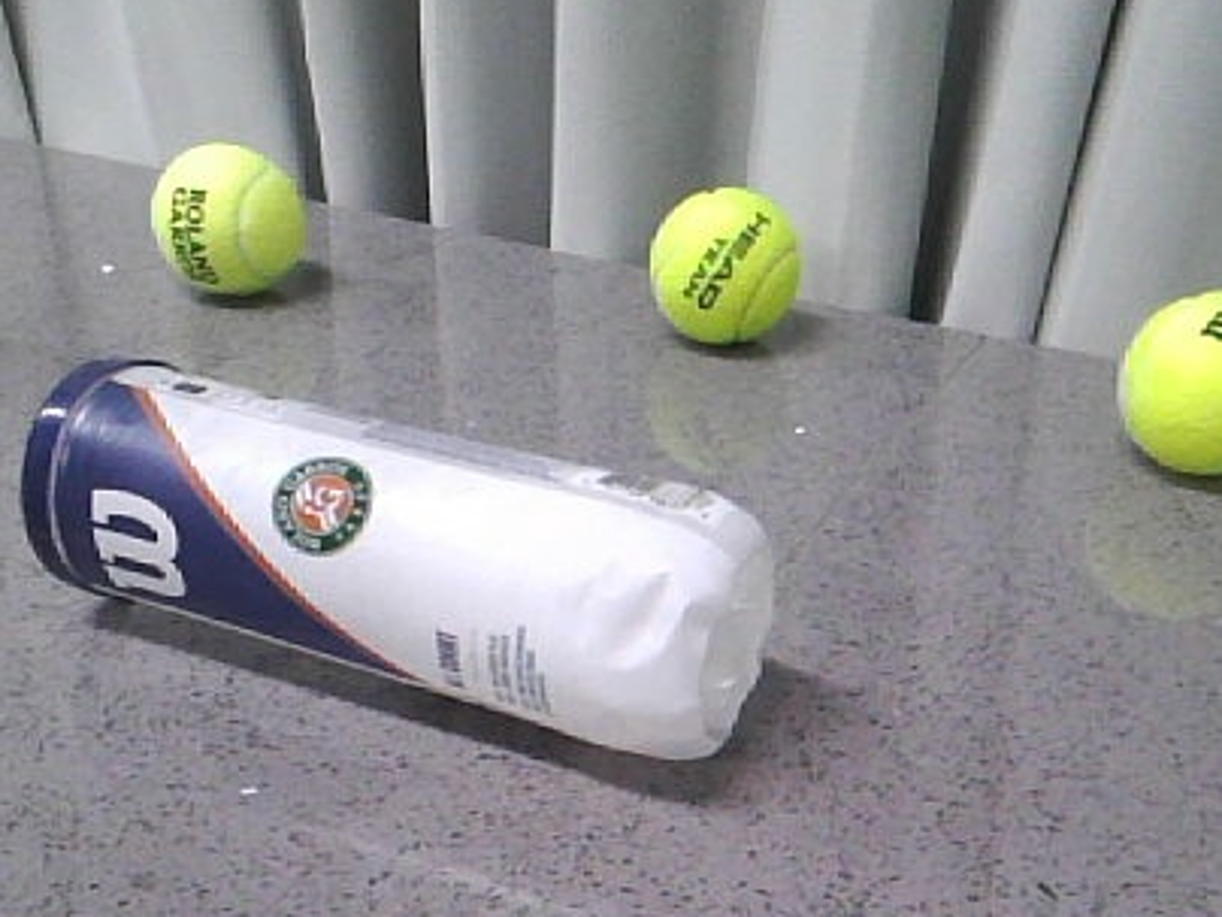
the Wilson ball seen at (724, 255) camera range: 633mm
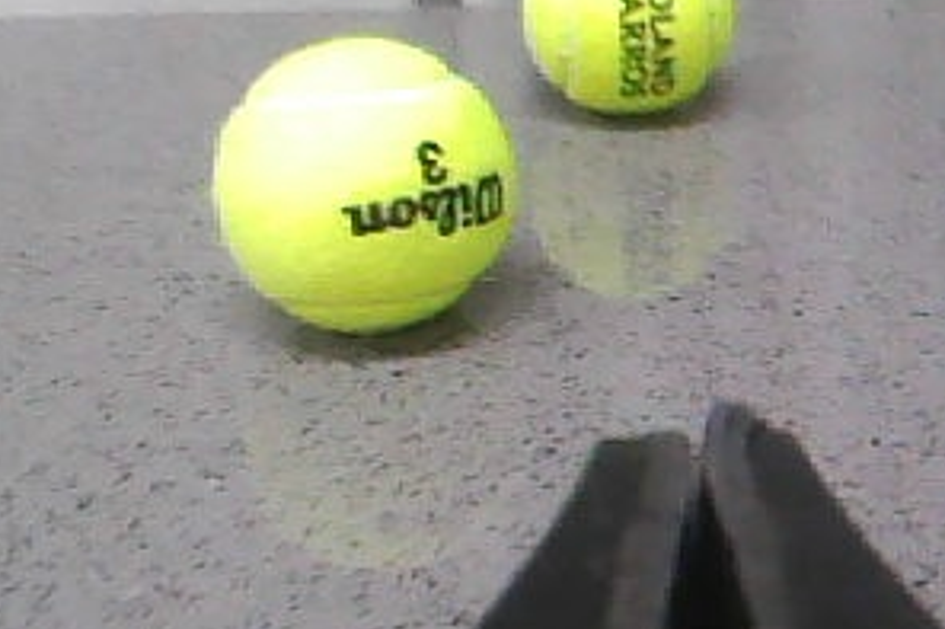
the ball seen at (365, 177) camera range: 334mm
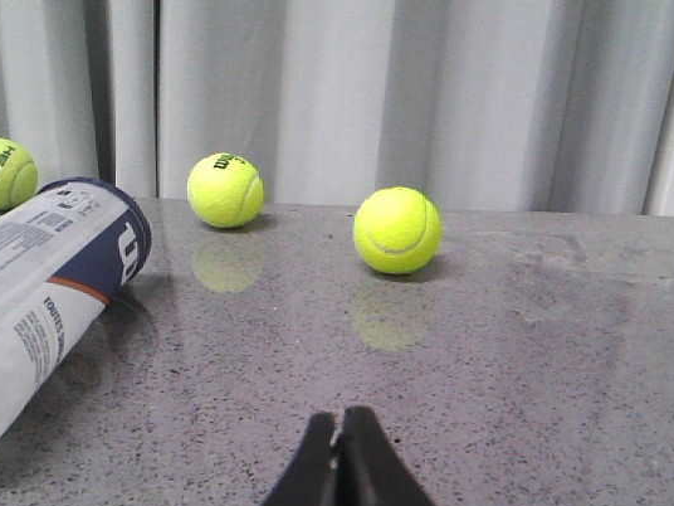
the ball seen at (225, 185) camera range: 540mm
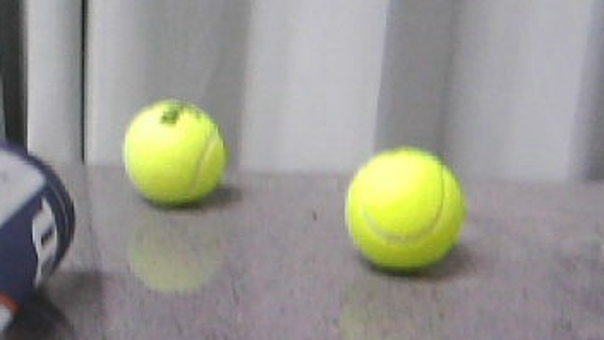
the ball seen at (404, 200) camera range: 461mm
